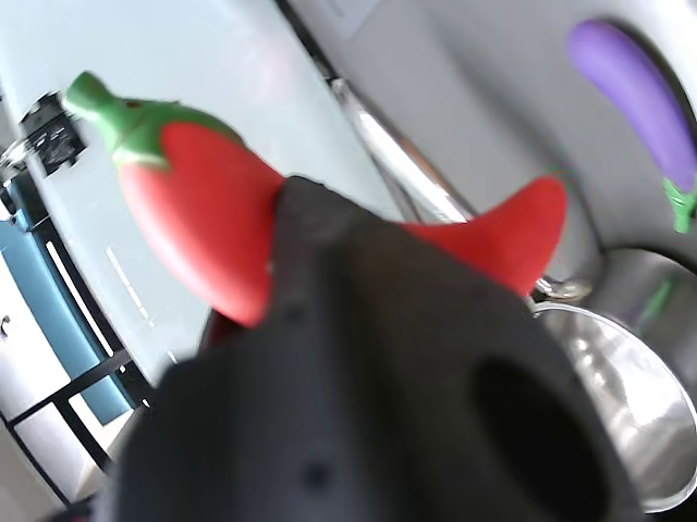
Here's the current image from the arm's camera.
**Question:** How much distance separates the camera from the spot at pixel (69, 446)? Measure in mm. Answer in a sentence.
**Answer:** Along the camera's viewing axis, the spot at pixel (69, 446) is 2380 millimeters out.

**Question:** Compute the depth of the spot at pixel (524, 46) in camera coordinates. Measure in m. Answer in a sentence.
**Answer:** The spot at pixel (524, 46) appears at a camera distance of 0.28 meters.

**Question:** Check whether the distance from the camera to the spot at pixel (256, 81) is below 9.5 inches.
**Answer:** no

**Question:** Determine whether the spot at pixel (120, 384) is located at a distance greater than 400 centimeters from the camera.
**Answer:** no

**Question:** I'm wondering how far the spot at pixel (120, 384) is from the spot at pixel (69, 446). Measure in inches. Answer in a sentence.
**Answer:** A string stretched from the spot at pixel (69, 446) to the spot at pixel (120, 384) would measure 23 inches.

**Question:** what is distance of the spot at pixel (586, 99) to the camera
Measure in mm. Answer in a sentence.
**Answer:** In camera coordinates, the spot at pixel (586, 99) has a depth of 264 millimeters.

